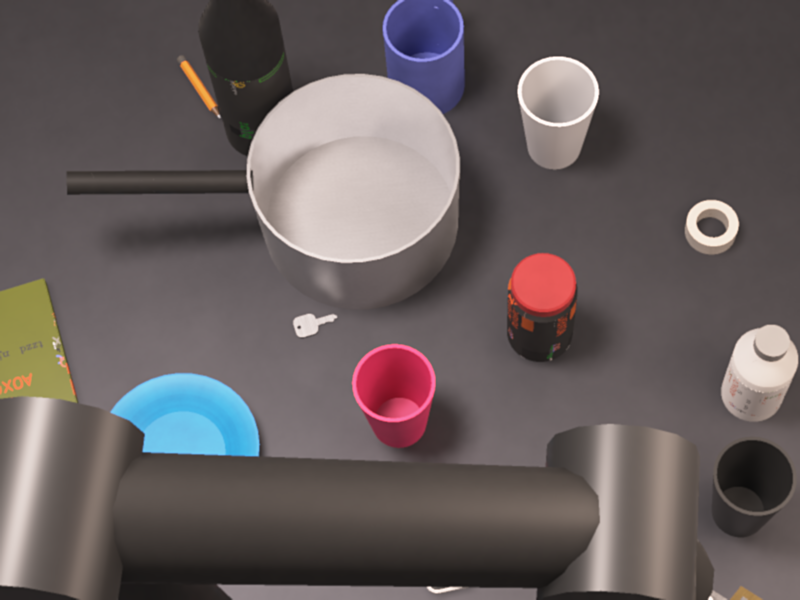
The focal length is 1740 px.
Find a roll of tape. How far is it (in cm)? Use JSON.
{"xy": [714, 212], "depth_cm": 171.2}
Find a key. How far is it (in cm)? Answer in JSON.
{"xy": [310, 324], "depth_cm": 169.1}
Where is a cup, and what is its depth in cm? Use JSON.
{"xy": [750, 485], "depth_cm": 159.6}
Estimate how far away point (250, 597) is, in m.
1.588
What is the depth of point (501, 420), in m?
1.646
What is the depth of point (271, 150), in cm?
170.0
